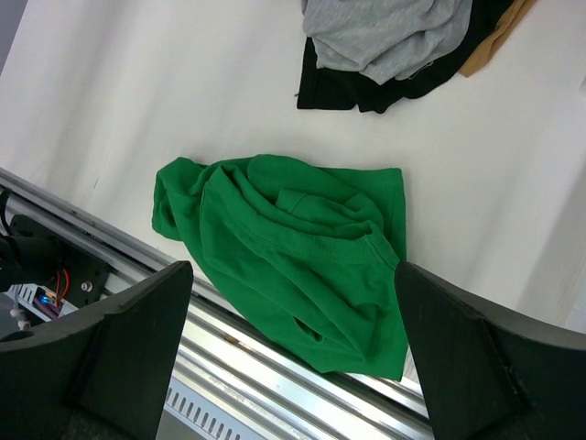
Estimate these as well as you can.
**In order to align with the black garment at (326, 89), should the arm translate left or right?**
right

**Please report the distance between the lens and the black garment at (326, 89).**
15 inches

